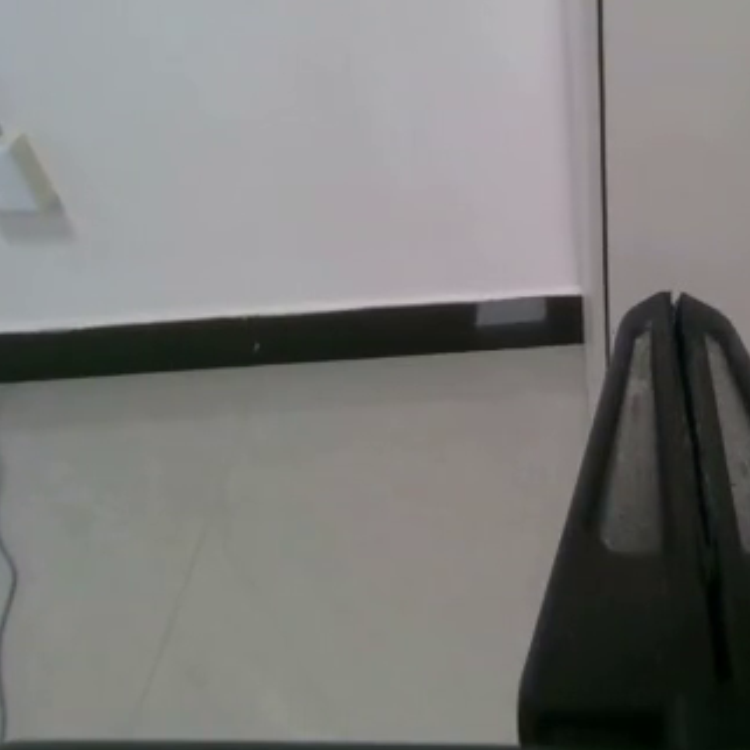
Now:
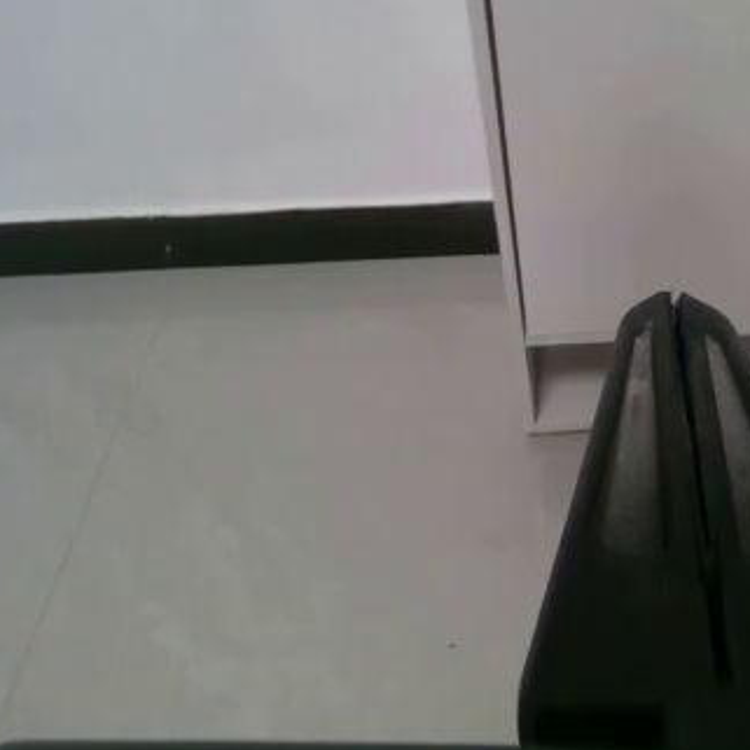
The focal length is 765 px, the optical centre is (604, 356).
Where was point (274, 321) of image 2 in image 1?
[358, 409]
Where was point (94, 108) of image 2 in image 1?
[211, 220]
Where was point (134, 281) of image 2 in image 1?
[226, 377]
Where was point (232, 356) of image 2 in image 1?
[321, 442]
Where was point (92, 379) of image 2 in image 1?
[190, 467]
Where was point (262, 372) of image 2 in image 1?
[350, 456]
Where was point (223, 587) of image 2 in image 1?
[324, 657]
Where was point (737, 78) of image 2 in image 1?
out of view
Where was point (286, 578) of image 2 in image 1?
[384, 646]
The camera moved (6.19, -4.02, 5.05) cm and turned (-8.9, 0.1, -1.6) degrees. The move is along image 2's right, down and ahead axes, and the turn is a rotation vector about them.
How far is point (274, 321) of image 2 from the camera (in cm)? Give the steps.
Same point in image 1: (358, 409)
Lens distortion: small
Without the rotation = (358, 409) rotated by (8.9, -0.1, 1.6) degrees = (356, 283)
Disparity in x = 356 − 274 = 82 px
Pixels from centre = 356 − 604 = -248 px
Depth = (focal length × move right − pixels from centre × move ahead) ÷ disparity = (765 × 6.19 − (-248) × 5.05) ÷ 82 = (4735.35 − (-1252.4)) ÷ 82 = 5987.75 ÷ 82 = 73.0 cm
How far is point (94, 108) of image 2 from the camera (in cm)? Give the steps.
Same point in image 1: (211, 220)
Lens distortion: small
Without the rotation = (211, 220) rotated by (8.9, -0.1, 1.6) degrees = (198, 81)
Disparity in x = 198 − 94 = 104 px
Pixels from centre = 198 − 604 = -406 px
Depth = (focal length × move right − pixels from centre × move ahead) ÷ disparity = (765 × 6.19 − (-406) × 5.05) ÷ 104 = (4735.35 − (-2050.3)) ÷ 104 = 6785.65 ÷ 104 = 65.2 cm
